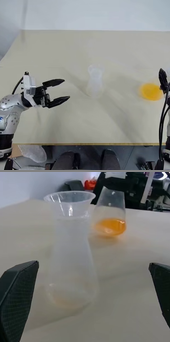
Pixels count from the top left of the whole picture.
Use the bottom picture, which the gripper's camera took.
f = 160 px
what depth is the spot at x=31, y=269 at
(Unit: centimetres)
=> 9.0cm
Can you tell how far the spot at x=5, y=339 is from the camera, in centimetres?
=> 6.1cm
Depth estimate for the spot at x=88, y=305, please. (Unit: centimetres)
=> 23.8cm
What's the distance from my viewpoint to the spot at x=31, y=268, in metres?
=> 0.090m
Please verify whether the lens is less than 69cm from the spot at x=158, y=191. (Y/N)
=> Y
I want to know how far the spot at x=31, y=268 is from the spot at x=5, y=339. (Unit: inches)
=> 1.5in
